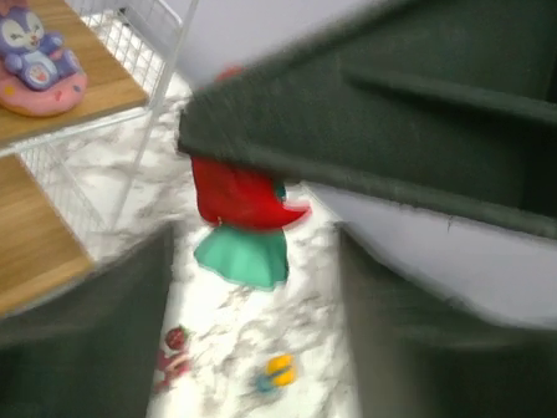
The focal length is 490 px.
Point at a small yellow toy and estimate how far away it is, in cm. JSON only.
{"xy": [280, 372], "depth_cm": 49.7}
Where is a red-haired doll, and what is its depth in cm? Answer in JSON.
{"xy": [239, 200], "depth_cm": 10.4}
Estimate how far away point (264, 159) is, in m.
0.097
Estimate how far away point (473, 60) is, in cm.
10.1
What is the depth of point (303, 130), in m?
0.098
